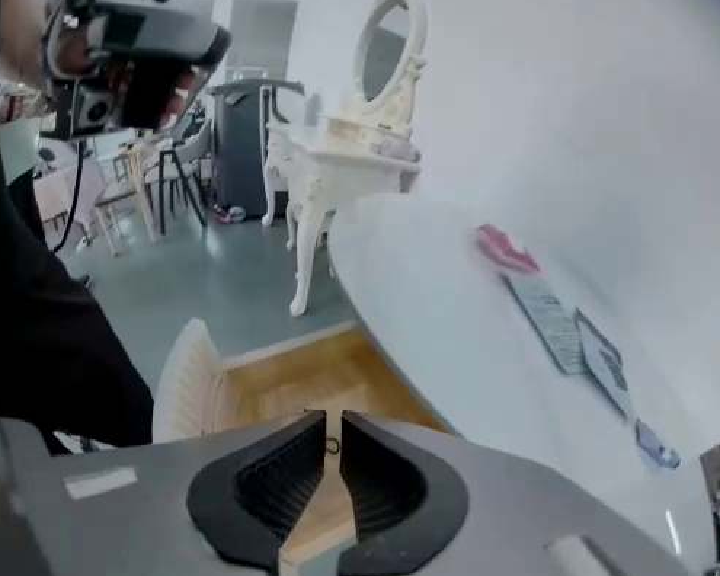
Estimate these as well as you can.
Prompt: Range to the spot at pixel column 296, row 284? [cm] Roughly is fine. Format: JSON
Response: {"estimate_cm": 131}

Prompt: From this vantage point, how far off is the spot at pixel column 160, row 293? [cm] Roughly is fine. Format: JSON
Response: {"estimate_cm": 102}

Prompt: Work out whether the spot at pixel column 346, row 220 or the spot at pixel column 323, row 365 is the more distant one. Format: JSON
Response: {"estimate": "spot at pixel column 323, row 365"}

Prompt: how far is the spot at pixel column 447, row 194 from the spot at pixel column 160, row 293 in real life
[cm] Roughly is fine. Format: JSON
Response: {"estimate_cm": 156}

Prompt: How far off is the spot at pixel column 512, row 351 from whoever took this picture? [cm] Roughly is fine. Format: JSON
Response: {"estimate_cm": 17}

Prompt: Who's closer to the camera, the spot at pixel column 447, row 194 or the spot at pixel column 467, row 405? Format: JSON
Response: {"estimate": "spot at pixel column 467, row 405"}

